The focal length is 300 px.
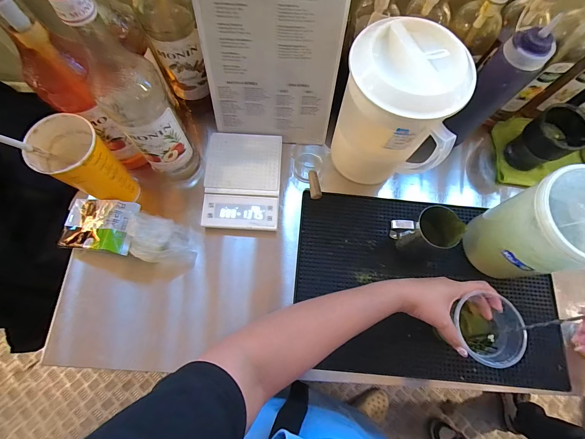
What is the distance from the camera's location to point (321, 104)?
0.51 meters

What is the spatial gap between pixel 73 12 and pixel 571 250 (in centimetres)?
58.9

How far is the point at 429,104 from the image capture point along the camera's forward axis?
36.7cm

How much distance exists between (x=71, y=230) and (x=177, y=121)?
0.791ft

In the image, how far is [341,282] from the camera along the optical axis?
1.685ft

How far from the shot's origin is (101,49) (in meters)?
0.32

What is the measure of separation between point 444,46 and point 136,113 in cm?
39.7

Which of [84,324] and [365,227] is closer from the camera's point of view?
[365,227]

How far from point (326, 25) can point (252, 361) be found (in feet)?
1.40

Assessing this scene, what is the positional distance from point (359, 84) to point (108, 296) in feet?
4.75

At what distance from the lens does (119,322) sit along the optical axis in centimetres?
141.5

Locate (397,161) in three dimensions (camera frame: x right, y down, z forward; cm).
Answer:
(16.6, -9.2, 47.1)

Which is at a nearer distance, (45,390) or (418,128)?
(418,128)

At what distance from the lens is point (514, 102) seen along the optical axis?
543 mm

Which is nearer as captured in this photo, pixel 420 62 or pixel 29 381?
pixel 420 62

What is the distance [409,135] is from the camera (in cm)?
39.7

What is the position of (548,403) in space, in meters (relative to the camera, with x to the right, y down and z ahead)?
(1.005, 0.724, 1.169)

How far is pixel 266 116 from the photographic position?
20.62 inches

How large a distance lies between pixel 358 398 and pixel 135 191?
3.579 ft

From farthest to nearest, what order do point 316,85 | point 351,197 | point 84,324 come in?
point 84,324, point 351,197, point 316,85

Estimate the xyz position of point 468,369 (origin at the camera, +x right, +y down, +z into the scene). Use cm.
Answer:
(28.1, 23.8, 47.4)

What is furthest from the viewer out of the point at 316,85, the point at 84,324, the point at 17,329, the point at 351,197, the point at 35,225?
the point at 84,324

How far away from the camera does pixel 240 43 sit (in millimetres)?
423
